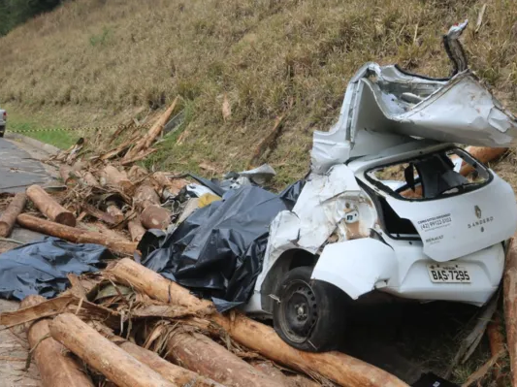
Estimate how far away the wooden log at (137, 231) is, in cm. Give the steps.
Edges: (131, 219), (140, 240)
True size: about 33.3 cm
Apparent size = sqrt((140 - 131)^2 + (240 - 219)^2) = 23 px
Focal length: about 640 px
Distance = focal length * true size / apparent size = 640 * 33.3 / 23 = 926.6 cm
